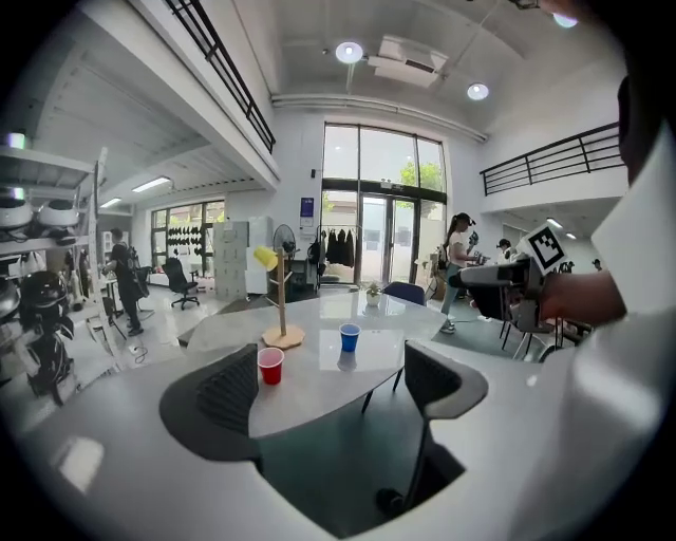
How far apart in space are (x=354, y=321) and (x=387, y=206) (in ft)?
12.923

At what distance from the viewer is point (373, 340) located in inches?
22.59

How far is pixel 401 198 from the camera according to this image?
388.4cm

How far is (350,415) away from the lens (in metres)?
0.843

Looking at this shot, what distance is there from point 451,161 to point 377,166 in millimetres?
2378

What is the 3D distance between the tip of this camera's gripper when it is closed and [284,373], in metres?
0.401

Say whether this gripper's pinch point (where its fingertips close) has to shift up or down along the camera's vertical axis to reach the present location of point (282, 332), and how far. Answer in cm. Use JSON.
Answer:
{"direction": "down", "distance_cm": 19.1}

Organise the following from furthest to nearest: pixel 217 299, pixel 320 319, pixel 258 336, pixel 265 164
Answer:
pixel 217 299 > pixel 265 164 > pixel 320 319 > pixel 258 336

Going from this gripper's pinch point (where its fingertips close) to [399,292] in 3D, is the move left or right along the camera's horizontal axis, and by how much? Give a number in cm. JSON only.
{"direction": "right", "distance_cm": 49.7}

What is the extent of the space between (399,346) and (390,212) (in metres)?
4.049

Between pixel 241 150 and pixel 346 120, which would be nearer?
pixel 241 150

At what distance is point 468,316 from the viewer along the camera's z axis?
2.338m

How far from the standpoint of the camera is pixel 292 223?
3.573 metres

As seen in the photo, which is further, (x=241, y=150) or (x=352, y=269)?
(x=352, y=269)

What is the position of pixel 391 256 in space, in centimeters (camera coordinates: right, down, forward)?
(156.1, -30.7, 411.1)

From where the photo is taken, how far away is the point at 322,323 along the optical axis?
27.62 inches

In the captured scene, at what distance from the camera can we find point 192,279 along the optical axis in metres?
2.965

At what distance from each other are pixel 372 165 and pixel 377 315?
167.58 inches

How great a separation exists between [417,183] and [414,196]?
42.5cm

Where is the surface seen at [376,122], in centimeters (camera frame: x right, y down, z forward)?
(119.3, -399.7, 337.8)

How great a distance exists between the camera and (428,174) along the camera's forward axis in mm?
3878

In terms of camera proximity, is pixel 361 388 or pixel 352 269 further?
pixel 352 269

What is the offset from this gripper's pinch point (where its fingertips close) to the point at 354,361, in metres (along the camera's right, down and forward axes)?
(0.059, 0.242, 0.344)

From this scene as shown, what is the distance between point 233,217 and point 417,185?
493.6cm

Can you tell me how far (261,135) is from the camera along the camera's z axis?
103.68 inches

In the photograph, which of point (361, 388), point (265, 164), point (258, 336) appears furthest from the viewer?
point (265, 164)

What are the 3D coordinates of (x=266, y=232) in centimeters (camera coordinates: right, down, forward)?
(-143.5, -75.3, 326.5)
